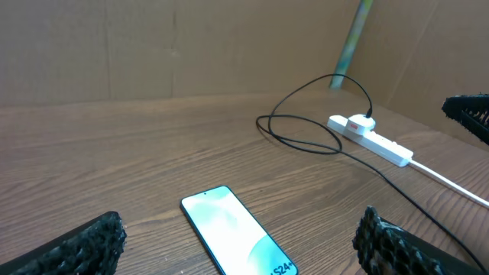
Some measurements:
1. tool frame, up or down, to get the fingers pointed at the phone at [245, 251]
down
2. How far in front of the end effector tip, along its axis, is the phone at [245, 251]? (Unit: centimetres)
12.4cm
